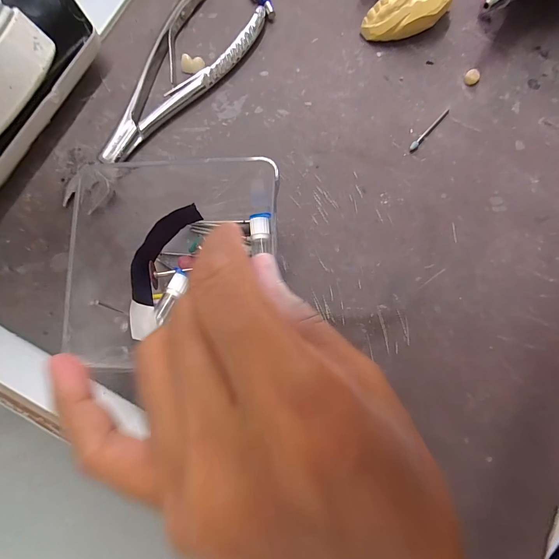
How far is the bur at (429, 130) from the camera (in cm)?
21.3
